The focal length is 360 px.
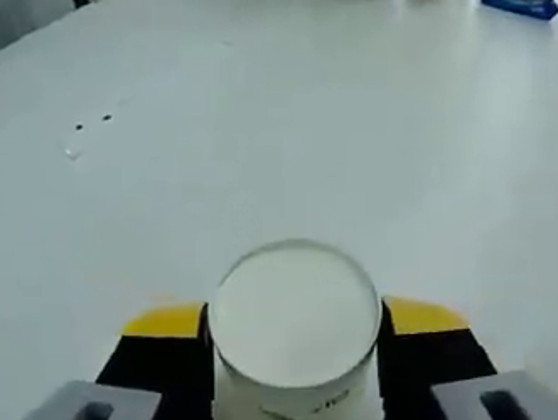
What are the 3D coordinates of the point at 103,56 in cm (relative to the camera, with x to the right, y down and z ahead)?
(-27.5, -22.3, 46.5)

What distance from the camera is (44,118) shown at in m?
0.359

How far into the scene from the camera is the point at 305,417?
0.118 metres

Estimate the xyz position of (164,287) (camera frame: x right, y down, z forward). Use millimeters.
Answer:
(-71, 51, 214)

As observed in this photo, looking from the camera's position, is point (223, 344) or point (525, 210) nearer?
point (223, 344)

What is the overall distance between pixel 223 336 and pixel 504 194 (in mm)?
236

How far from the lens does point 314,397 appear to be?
96 millimetres

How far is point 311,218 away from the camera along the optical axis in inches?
9.51

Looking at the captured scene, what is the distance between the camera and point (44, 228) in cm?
24.8

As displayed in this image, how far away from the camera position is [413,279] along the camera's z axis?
20.3 cm

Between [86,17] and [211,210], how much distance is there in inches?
27.42

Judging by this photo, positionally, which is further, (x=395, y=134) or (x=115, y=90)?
(x=115, y=90)

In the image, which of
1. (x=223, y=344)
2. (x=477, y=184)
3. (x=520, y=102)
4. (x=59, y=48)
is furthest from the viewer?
(x=59, y=48)

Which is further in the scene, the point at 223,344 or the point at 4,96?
the point at 4,96

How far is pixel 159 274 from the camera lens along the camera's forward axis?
0.724 ft

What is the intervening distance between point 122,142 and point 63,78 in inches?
9.30

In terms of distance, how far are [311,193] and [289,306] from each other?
162mm

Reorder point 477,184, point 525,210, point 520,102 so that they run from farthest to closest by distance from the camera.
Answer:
point 520,102 → point 477,184 → point 525,210

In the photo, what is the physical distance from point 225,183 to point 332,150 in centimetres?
9.0

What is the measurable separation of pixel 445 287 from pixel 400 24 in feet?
1.372

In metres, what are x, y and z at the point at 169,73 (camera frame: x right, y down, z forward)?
(-0.136, -0.162, 0.399)

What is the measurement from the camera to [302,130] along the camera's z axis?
0.304 m

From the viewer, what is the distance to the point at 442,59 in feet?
1.231
